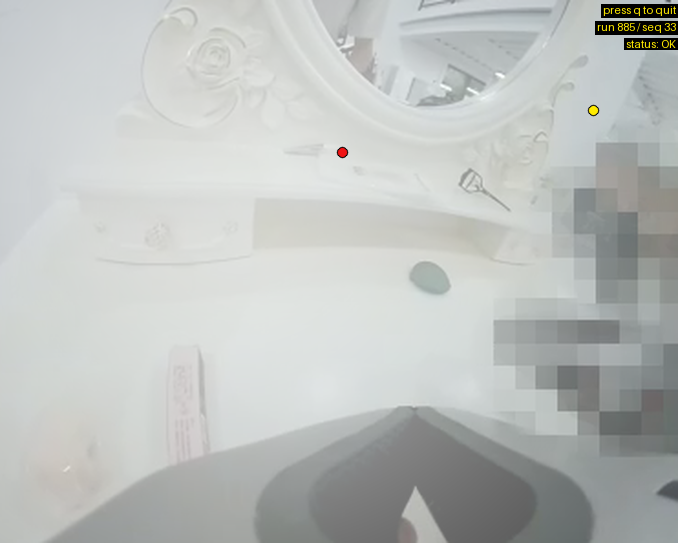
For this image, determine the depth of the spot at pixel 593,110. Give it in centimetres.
39.0 cm.
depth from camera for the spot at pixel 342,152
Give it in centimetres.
36.4 cm.
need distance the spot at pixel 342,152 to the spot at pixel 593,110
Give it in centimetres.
57.4 cm.
